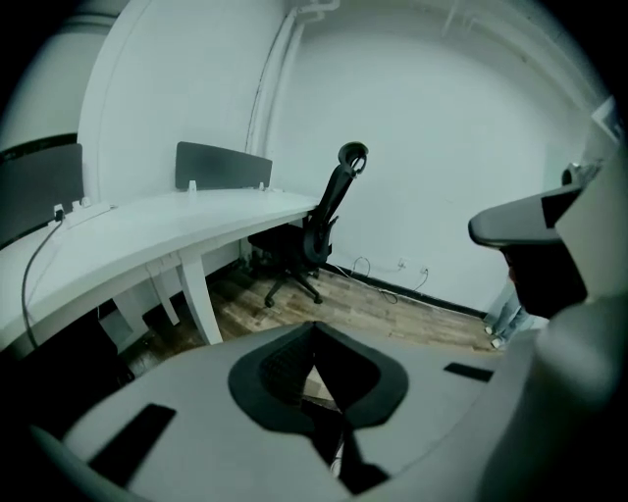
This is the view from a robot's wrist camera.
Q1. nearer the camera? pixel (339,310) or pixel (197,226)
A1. pixel (197,226)

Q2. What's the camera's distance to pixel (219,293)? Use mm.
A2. about 1042 mm

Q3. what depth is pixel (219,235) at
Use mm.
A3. about 327 mm

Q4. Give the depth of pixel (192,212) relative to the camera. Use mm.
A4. about 343 mm

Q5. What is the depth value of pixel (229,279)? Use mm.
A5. about 1210 mm

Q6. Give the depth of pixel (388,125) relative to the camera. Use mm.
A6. about 968 mm

